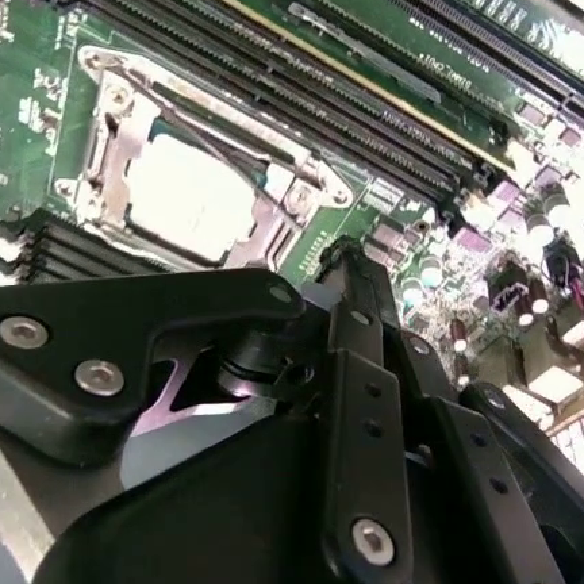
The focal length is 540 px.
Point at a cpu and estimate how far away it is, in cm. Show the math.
Pixel: (191, 198)
Edges: (131, 169), (249, 228)
Apparent size = √((249 − 131)² + (228 − 169)²) = 132 px
Real size ≈ 4.7 cm
Distance = focal length × real size ÷ apparent size = 540 × 4.7 ÷ 132 = 19.2 cm
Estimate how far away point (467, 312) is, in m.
0.222
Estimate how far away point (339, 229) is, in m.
0.205
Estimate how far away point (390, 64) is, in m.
0.150
